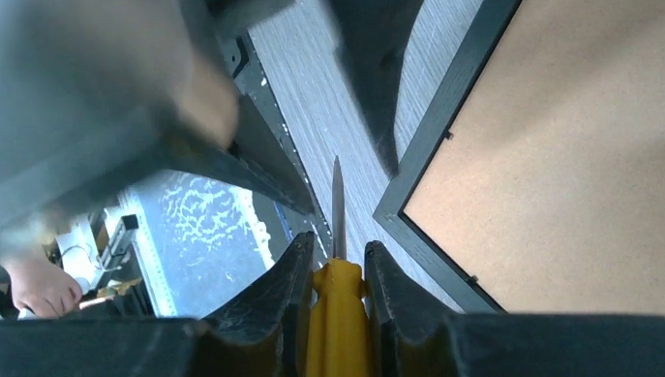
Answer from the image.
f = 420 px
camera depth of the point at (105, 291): 104 cm
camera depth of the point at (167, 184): 66 cm
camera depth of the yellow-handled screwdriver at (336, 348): 10 cm
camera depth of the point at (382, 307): 8 cm
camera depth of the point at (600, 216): 20 cm
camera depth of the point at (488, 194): 25 cm
